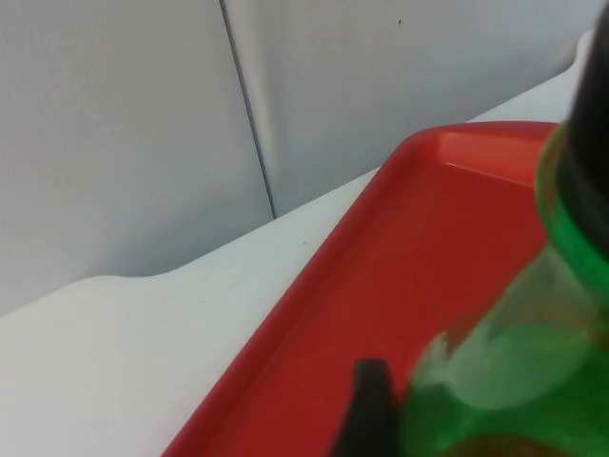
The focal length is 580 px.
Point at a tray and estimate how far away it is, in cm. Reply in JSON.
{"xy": [442, 226], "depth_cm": 34.7}
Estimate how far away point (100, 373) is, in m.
0.313
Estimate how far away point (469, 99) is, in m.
0.456
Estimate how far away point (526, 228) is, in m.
0.338
